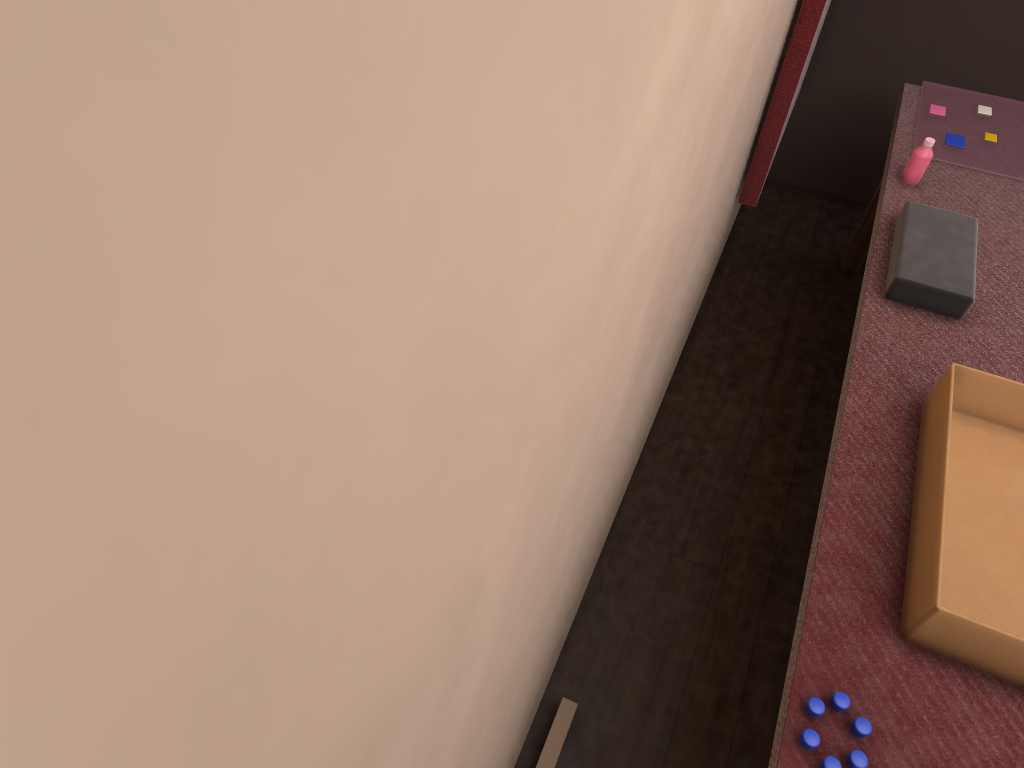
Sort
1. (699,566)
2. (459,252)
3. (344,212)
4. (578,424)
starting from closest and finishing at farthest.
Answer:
1. (344,212)
2. (459,252)
3. (578,424)
4. (699,566)

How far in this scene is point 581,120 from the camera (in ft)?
1.341

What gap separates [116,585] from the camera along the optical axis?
173mm

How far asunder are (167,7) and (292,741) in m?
0.295

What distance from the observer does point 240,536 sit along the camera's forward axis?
0.218 meters

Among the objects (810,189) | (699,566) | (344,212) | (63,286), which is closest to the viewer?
(63,286)

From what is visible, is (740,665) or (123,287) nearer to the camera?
(123,287)

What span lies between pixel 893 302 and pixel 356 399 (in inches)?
69.49

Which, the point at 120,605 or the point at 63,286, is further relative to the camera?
the point at 120,605

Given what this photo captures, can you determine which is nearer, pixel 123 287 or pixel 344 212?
pixel 123 287

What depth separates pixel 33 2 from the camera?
0.110 m

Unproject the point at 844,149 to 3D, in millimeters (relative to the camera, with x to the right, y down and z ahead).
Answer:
(1434, -1011, 3059)

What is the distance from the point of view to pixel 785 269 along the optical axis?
2915mm

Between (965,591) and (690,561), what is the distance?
35.11 inches

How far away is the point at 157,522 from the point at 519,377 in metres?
0.314

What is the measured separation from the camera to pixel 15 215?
0.119 metres

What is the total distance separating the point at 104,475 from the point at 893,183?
2301mm

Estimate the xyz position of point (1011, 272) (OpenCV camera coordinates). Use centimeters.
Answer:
(126.5, -28.2, 179.7)

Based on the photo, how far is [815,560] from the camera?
50.16 inches

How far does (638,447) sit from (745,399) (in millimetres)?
606

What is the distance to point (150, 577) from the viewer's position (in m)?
0.184

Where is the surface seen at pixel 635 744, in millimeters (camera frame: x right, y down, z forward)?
(305, 890, 1752)

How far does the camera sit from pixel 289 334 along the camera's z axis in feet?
0.676
